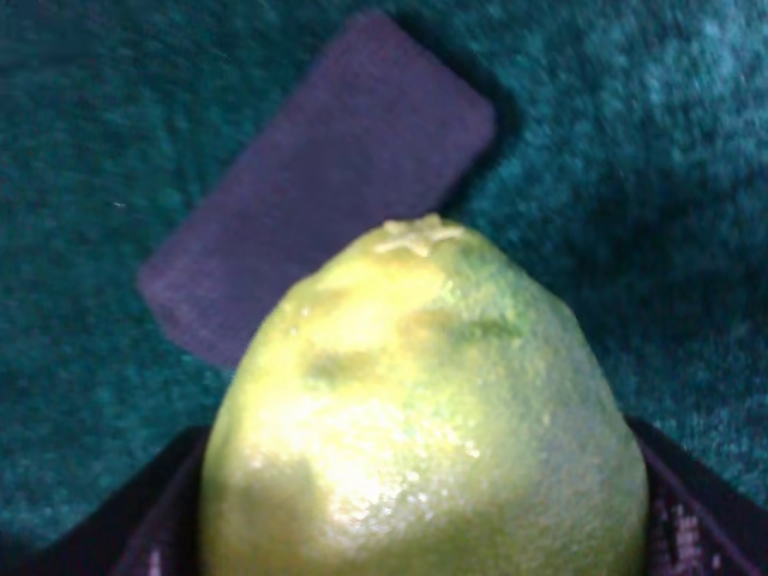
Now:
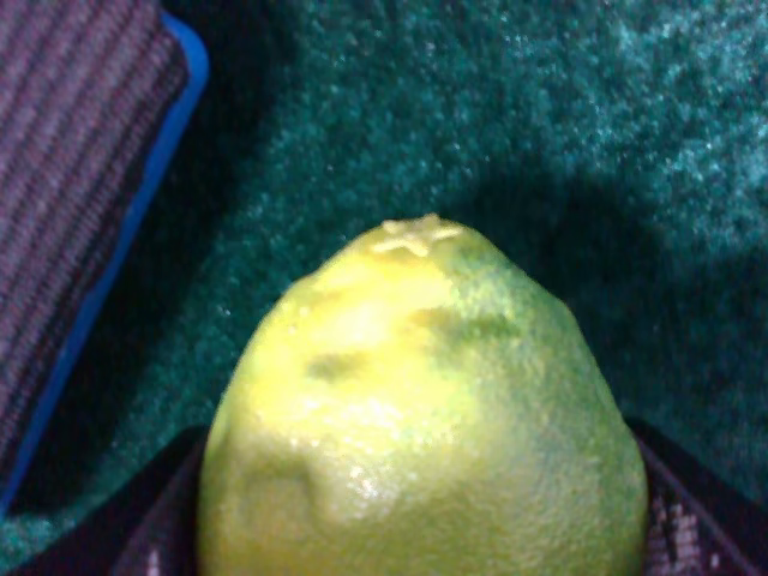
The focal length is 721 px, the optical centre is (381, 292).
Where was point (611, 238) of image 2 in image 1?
[666, 242]
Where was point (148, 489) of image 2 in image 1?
on the gripper
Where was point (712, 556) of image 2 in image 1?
on the gripper
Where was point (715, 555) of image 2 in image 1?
on the gripper
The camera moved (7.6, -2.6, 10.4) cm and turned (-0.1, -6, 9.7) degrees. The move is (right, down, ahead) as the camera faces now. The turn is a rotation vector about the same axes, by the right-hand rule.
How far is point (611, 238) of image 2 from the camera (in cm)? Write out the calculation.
In image 1: (666, 242)
Lens distortion: small
Without the rotation = (666, 242) rotated by (0.1, 6, -9.7) degrees = (744, 182)
Disparity in x = 744 - 611 = 133 px
Pixels from centre = 744 - 381 = 363 px
Depth = (focal length * move right - pixels from centre * move ahead) / disparity = (721 * 7.6 - 363 * 10.4) / 133 = (5479.6 - 3775.2) / 133 = 1704.4 / 133 = 12.8 cm
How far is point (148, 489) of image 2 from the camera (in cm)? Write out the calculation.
In image 1: it moves with the camera, so can't triangulate
Estimated depth ≈ 9.8 cm
